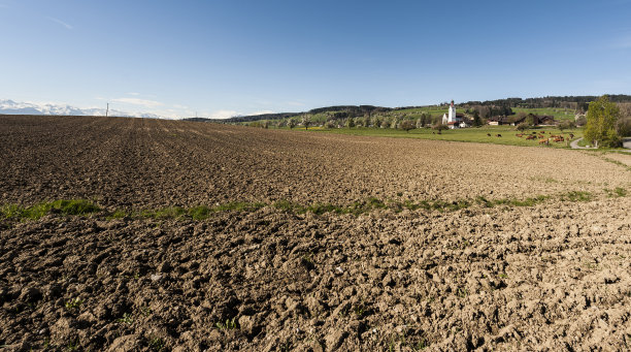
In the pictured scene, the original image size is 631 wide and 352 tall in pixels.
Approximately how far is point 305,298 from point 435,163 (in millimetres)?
25097

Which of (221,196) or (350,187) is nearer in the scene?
(221,196)

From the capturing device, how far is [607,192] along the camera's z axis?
1574 centimetres

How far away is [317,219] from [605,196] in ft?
54.9

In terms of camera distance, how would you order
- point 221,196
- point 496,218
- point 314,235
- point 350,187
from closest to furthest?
point 314,235 → point 496,218 → point 221,196 → point 350,187

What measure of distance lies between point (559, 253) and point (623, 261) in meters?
1.11

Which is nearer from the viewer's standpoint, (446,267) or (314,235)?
(446,267)

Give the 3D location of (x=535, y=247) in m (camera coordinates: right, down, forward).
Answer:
(6.20, 2.00, 7.51)

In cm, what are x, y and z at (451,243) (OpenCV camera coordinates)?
(399, 197, 783)

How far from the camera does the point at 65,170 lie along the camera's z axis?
1596 centimetres

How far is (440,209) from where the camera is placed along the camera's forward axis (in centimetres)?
1187

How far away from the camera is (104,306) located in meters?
5.07

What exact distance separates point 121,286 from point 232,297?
2.45m

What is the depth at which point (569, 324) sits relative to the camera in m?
4.42

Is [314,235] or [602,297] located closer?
[602,297]

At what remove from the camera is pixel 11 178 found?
535 inches

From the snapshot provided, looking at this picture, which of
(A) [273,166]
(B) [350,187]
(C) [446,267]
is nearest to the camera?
(C) [446,267]

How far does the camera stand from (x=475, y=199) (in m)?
13.5

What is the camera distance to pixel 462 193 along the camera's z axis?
14648 mm

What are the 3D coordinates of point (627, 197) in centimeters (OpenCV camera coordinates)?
(1657, 115, 1416)

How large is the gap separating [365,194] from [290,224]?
5836 millimetres

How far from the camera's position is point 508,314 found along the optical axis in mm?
4773

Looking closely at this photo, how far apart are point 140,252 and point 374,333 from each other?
20.2 feet
